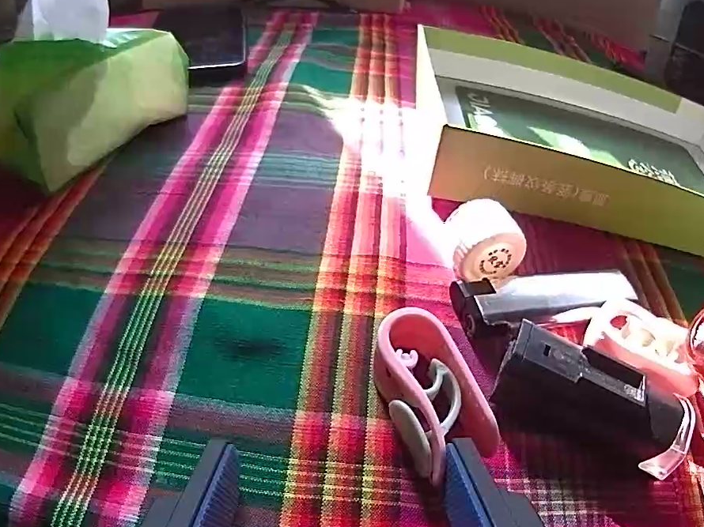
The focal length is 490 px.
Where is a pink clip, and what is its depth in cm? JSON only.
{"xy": [410, 334], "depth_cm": 14.4}
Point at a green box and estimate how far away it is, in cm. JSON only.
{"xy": [538, 131], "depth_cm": 25.0}
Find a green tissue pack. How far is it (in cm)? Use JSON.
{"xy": [46, 106], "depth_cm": 16.8}
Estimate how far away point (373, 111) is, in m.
0.247
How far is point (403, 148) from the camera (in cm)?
22.5
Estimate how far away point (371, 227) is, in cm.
18.8
